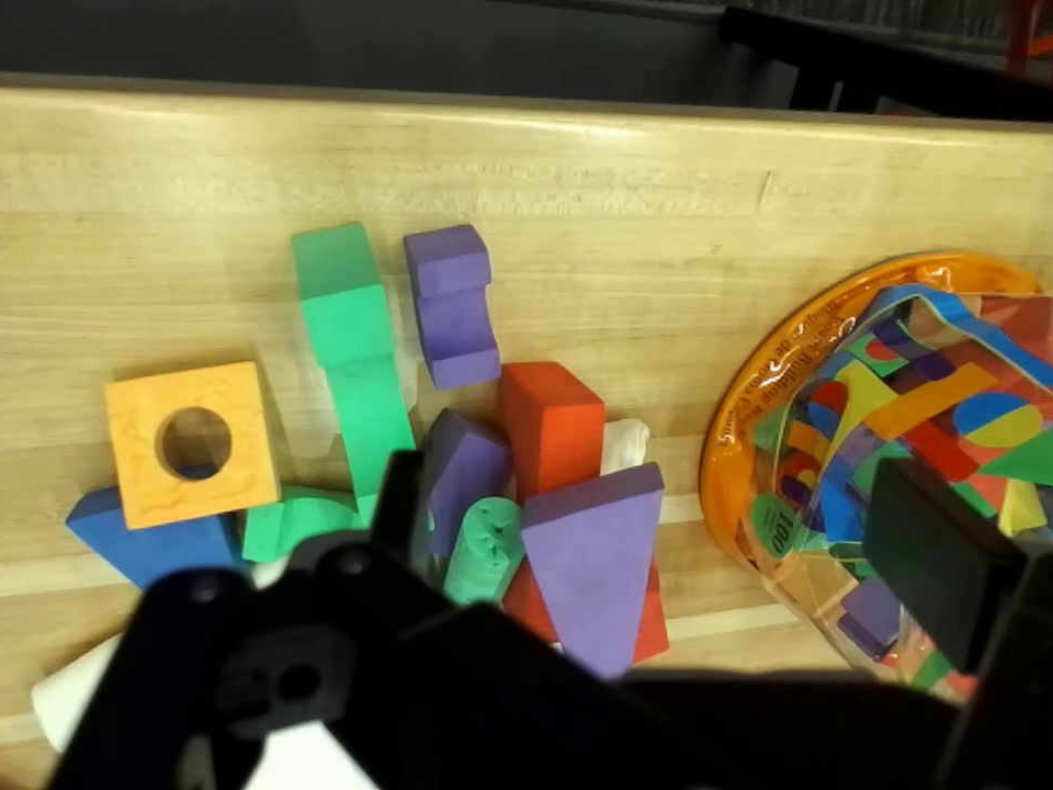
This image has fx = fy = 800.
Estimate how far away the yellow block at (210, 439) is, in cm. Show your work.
Real span ≈ 7.4 cm
Opposite edges: (115, 458), (266, 429)
Span in the image = √((266 - 115)² + (458 - 429)²) = 154 px
Distance from the camera = focal length · real span / span in the image = 800 · 7.4 / 154 = 38.4 cm
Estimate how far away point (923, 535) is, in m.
0.139
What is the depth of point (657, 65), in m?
1.457
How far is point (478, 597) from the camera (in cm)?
45.1
